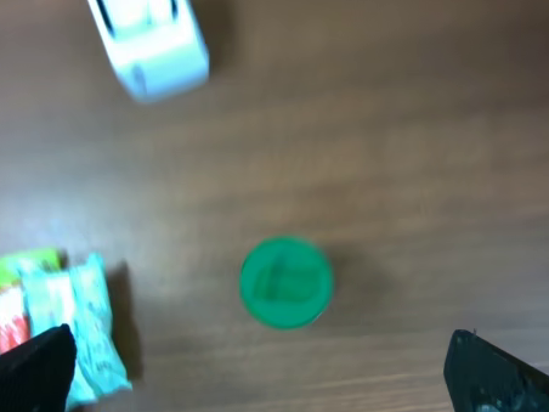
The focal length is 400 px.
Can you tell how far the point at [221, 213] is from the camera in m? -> 0.379
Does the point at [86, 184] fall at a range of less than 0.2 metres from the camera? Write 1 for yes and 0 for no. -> 0
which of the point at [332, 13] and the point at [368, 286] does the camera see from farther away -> point at [332, 13]
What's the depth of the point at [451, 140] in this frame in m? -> 0.372
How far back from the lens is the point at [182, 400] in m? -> 0.343
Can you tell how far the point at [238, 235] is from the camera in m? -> 0.372
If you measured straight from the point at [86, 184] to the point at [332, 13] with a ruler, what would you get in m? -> 0.315
